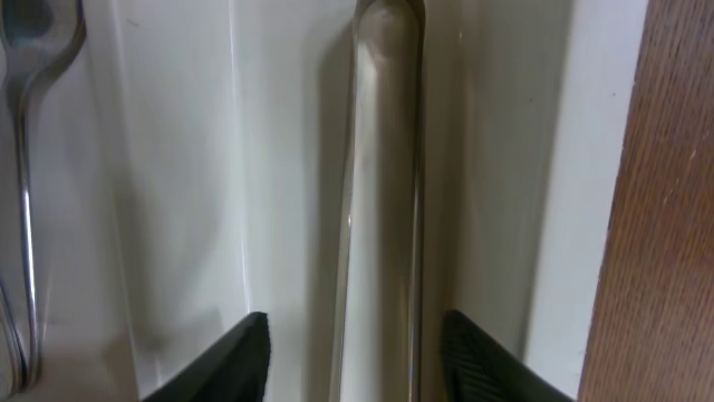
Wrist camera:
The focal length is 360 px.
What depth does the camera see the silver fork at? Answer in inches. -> Approx. 4.5 in
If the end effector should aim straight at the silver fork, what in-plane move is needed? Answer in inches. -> Left: 3.9 in, up: 2.8 in
